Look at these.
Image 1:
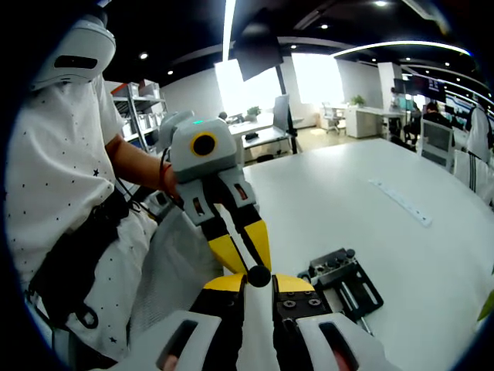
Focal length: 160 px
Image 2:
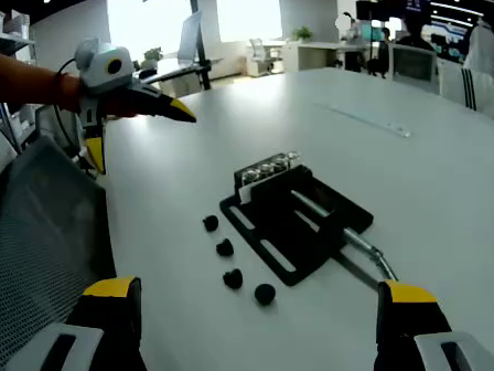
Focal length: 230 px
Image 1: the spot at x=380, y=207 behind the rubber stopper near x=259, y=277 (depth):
11.4 inches
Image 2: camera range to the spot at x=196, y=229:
11.4 inches
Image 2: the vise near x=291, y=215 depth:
10.7 inches
